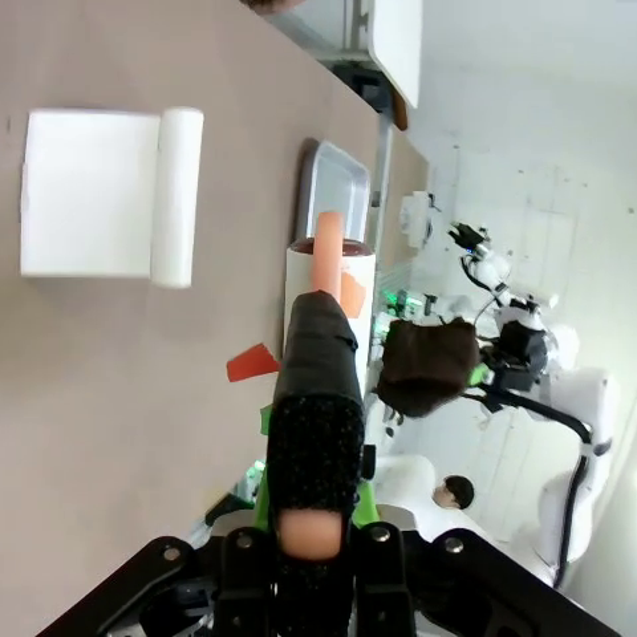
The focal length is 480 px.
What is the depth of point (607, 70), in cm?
259.9
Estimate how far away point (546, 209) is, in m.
3.523
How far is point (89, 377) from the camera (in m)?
0.358
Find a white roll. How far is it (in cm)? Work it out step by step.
Position in the image: (179, 138)
Opposite edges: (155, 196), (195, 199)
Size in pixels = √((195 - 155)² + (199 - 196)²) = 40 px
True size ≈ 2.5 cm
Distance = focal length · true size / size in pixels = 480 · 2.5 / 40 = 30.0 cm
